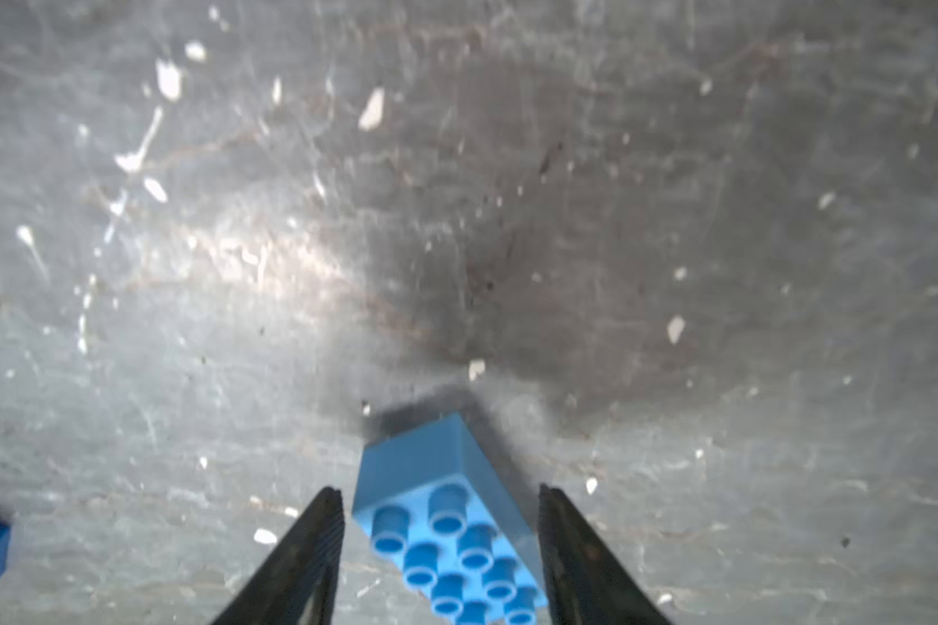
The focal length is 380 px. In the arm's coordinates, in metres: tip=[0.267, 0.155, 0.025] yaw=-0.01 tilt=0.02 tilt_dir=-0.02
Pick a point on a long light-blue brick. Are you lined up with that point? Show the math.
Long light-blue brick: at (447, 511)
Going straight down, the gripper lands at: (449, 504)
Error right in the image ~ -0.001 m
Error up in the image ~ 0.004 m
Image right, in the arm's axes = (cos(yaw), sin(yaw)) = (cos(-0.01), sin(-0.01)) = (1.000, -0.010)
Image up, in the arm's axes = (-sin(yaw), cos(yaw)) = (0.010, 1.000)
Move = error right * image right + error up * image up = -0.001 * (1.000, -0.010) + 0.004 * (0.010, 1.000) = (-0.001, 0.004) m
Target = tip + move = (0.267, 0.155) + (-0.001, 0.004) = (0.266, 0.159) m
Distance to move = sqrt((-0.001)**2 + 0.004**2) = 0.004 m
Lined up (within 0.02 m)? 0.004 < 0.02, so yes
